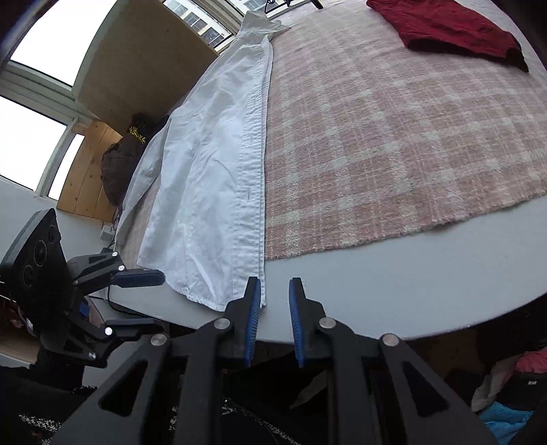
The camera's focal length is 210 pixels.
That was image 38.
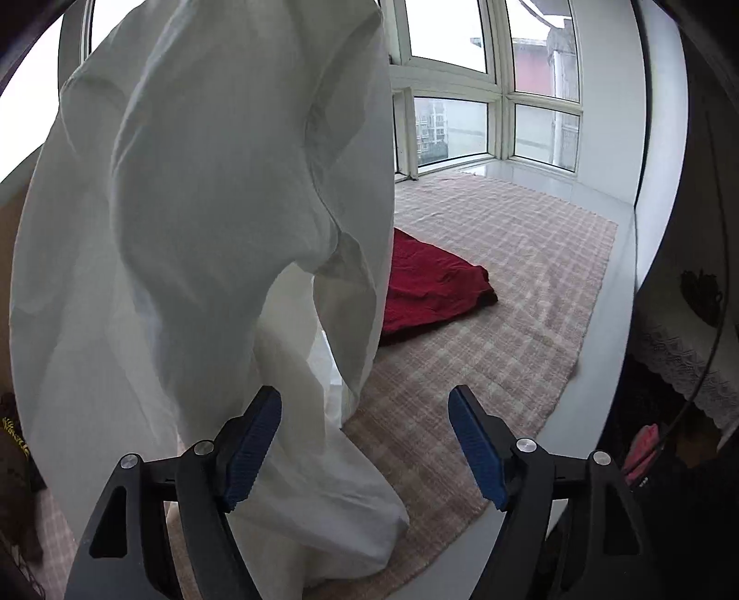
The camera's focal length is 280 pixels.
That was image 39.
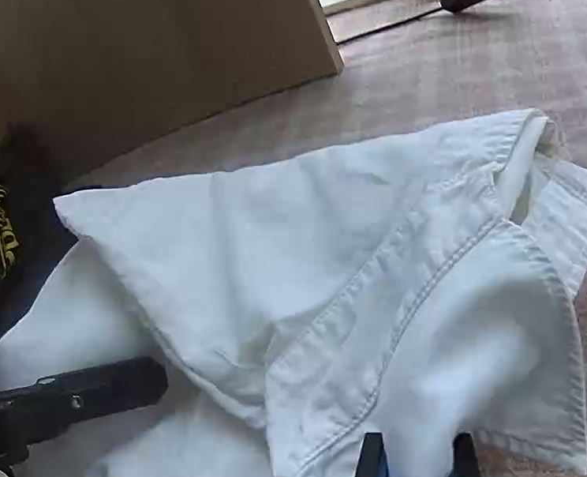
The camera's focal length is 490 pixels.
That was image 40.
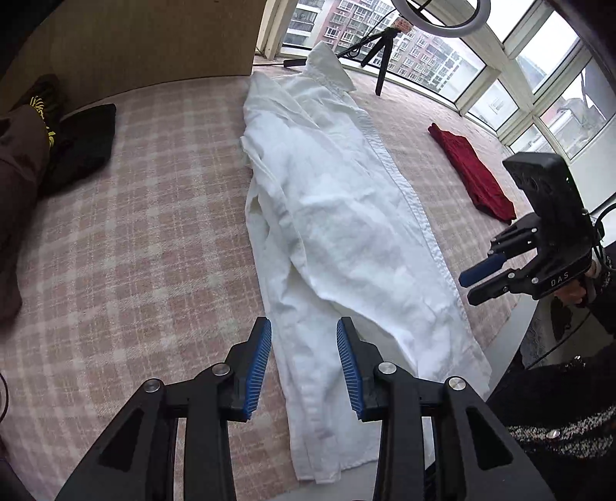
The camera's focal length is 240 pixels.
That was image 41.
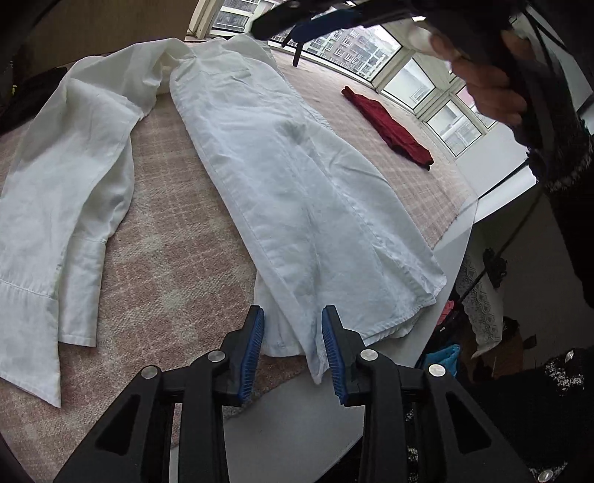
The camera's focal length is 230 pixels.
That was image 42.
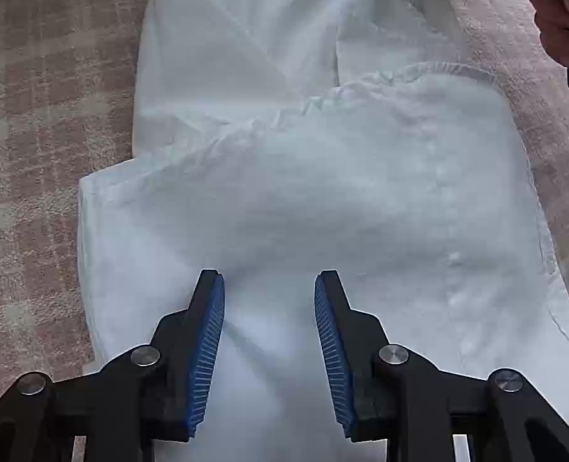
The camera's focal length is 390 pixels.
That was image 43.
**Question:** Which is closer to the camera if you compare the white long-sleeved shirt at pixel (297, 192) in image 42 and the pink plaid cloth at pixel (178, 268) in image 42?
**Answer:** The pink plaid cloth

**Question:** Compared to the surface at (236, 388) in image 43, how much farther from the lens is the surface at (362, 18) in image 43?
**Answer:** 7.4cm

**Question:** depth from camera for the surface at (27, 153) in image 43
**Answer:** 13.4cm

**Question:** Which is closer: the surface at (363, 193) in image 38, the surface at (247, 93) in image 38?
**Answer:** The surface at (363, 193) in image 38

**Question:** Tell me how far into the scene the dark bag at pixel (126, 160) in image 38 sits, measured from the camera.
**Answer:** 47.5cm

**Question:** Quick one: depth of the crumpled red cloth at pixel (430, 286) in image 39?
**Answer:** 44.9cm

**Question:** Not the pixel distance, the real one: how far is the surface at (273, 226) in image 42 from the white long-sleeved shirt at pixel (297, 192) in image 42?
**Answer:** 4.0cm

